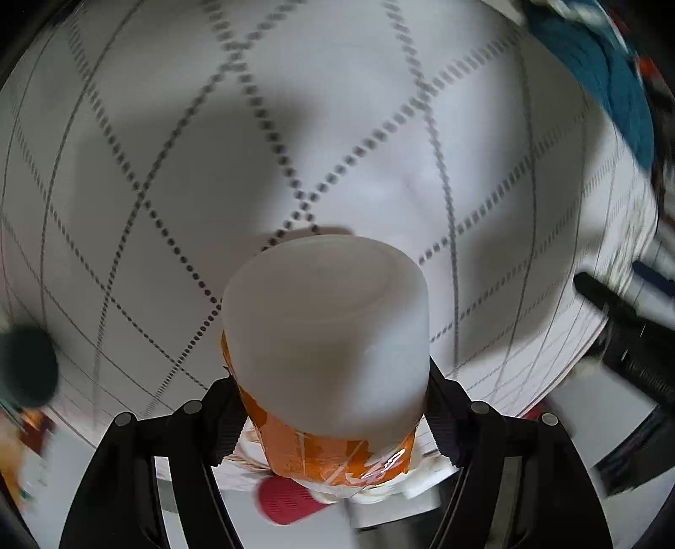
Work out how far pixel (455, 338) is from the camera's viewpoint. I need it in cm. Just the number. 15.6
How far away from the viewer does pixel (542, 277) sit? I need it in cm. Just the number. 13.4
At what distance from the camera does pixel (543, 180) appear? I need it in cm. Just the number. 9.3
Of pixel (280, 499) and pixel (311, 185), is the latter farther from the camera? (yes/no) no
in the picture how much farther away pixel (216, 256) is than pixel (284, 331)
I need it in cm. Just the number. 3.0
